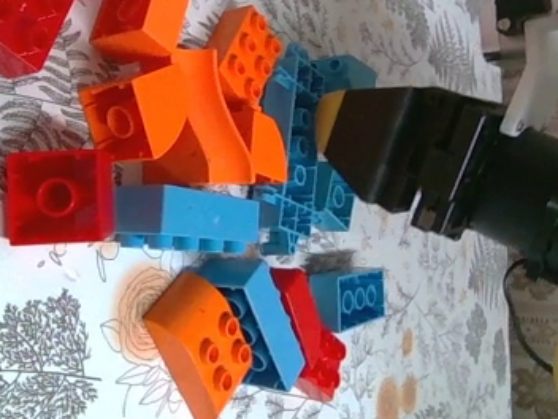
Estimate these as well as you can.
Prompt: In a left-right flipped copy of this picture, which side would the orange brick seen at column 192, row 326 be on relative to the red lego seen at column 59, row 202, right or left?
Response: left

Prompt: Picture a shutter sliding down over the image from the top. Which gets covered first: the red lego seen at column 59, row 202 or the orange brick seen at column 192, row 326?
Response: the red lego

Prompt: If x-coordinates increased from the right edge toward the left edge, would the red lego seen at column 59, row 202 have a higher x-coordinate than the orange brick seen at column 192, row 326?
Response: yes

